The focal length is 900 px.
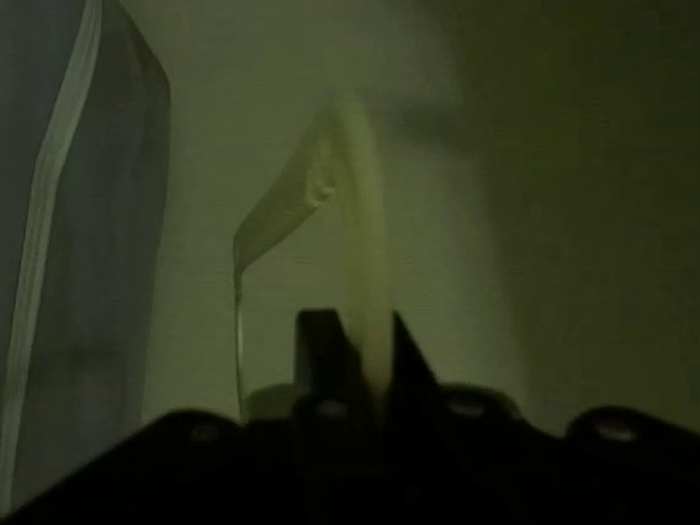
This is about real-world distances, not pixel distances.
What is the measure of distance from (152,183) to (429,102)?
1.114 feet

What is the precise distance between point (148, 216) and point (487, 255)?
0.350m

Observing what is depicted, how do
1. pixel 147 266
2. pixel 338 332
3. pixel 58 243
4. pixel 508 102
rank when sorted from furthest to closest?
1. pixel 508 102
2. pixel 147 266
3. pixel 58 243
4. pixel 338 332

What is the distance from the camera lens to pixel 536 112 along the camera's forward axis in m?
1.053

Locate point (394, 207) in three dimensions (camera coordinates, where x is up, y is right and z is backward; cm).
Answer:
(5.9, 4.5, -99.7)

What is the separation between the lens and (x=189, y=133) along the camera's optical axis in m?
1.053

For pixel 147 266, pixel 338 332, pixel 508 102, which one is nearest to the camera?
pixel 338 332

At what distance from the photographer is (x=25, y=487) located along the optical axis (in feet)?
2.113

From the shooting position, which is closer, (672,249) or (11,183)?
(11,183)

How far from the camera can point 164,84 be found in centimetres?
99.2

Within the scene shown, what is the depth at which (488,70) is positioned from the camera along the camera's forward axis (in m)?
1.087

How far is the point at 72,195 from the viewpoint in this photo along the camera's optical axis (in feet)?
2.494

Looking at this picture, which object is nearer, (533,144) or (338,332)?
(338,332)

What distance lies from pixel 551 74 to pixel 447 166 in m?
0.170

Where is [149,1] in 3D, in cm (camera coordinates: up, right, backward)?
(34.4, -26.3, -116.4)

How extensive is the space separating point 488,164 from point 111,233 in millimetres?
425

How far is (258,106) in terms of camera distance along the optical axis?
3.514 ft

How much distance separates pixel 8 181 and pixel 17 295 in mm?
87

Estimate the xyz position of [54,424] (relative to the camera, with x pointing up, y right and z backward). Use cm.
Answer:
(-13.1, -23.7, -70.0)

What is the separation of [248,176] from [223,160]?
0.126 feet

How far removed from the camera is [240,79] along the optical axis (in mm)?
1094

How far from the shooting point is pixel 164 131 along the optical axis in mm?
978

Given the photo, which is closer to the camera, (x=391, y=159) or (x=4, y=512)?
(x=4, y=512)
